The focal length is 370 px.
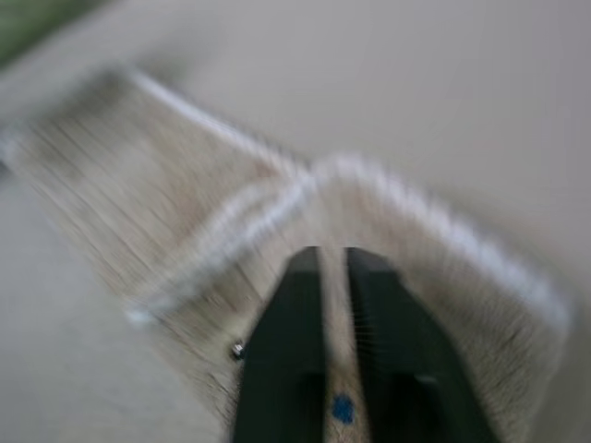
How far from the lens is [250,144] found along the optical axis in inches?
7.00

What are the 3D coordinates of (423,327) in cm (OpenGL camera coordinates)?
(2.5, -2.0, -6.7)

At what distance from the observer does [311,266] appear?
0.268 ft

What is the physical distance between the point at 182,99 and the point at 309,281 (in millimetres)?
179

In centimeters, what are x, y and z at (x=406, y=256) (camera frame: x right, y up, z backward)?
(3.5, -1.1, -11.0)

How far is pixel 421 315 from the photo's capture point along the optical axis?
70mm

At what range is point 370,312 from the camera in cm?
6.9

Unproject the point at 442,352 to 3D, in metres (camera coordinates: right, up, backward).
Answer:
(0.027, -0.023, -0.064)

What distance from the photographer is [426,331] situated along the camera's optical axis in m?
0.067

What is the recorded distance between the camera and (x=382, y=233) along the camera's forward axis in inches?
4.67

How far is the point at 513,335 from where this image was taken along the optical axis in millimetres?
93

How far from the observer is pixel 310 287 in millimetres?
75

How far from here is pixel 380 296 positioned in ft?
0.236
